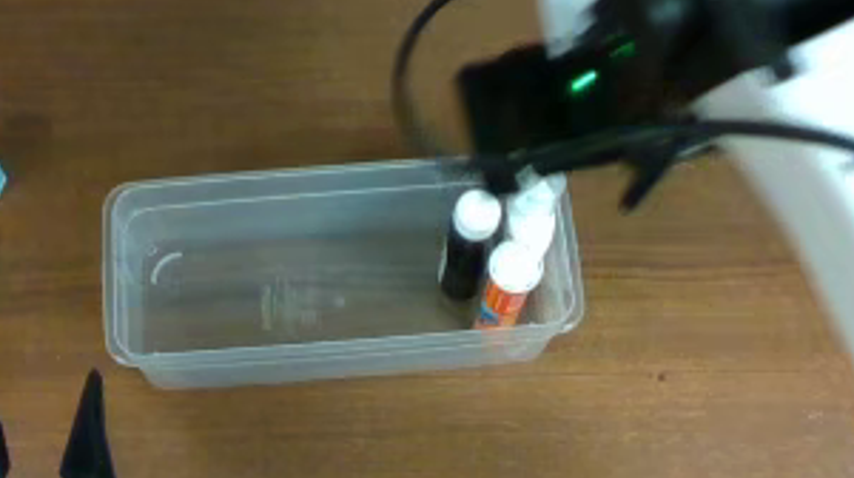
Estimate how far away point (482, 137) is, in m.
0.62
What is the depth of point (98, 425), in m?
0.75
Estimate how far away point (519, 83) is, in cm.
60.9
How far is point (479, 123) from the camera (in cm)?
62.6
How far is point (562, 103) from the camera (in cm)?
60.9
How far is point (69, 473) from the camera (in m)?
0.70
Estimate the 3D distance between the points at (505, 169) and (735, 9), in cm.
21.4
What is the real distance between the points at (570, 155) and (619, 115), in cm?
4.5
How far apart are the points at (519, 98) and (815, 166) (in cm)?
19.4
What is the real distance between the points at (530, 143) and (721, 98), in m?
0.15
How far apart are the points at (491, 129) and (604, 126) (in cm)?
6.1
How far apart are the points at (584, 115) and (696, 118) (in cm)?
5.8
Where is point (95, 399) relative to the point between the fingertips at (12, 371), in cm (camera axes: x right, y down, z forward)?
5.1, 1.5, -1.1
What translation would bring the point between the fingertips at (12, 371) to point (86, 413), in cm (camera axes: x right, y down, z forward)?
5.1, 2.0, -3.6
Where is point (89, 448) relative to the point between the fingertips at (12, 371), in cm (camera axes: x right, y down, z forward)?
5.6, 3.6, -5.5
